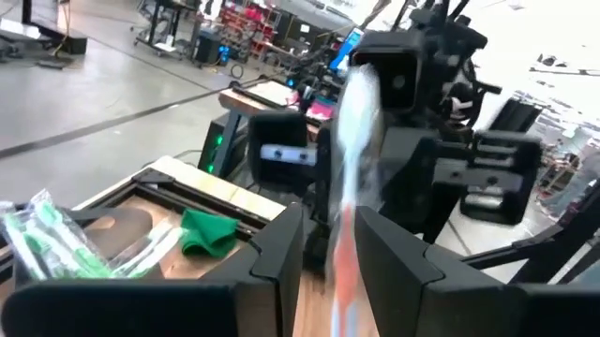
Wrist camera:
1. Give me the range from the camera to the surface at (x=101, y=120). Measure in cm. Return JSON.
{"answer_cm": 259.2}
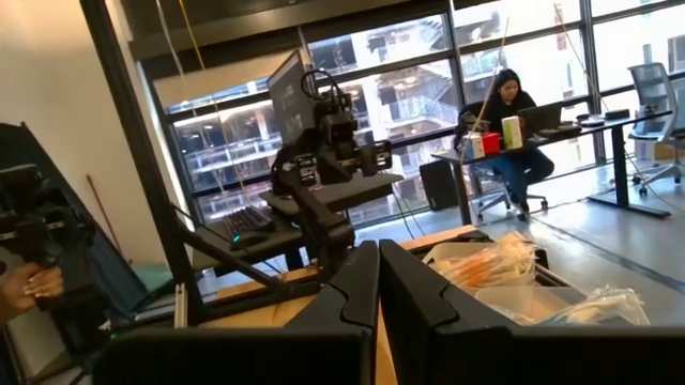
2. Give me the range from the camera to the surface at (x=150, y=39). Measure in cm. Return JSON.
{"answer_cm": 336.3}
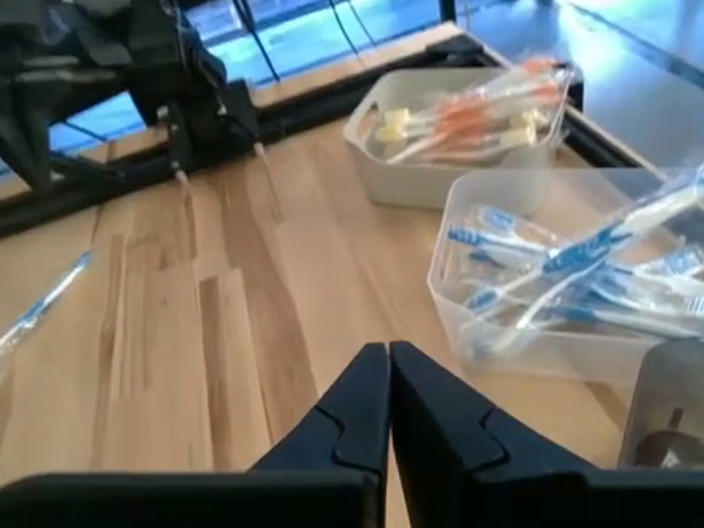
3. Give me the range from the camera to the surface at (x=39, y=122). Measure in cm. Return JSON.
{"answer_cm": 36.1}
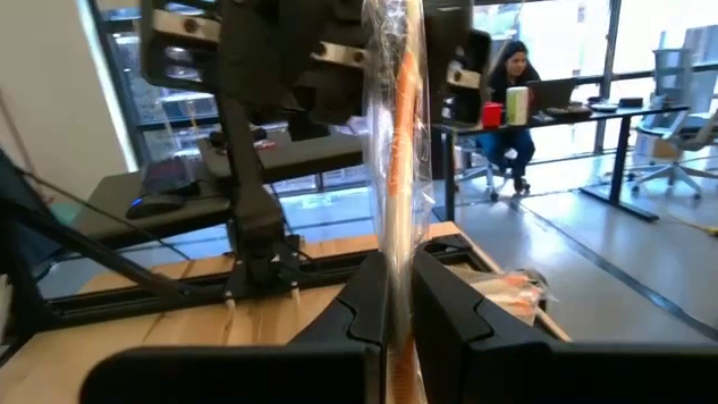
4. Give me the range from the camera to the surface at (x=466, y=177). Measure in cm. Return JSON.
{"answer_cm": 351.9}
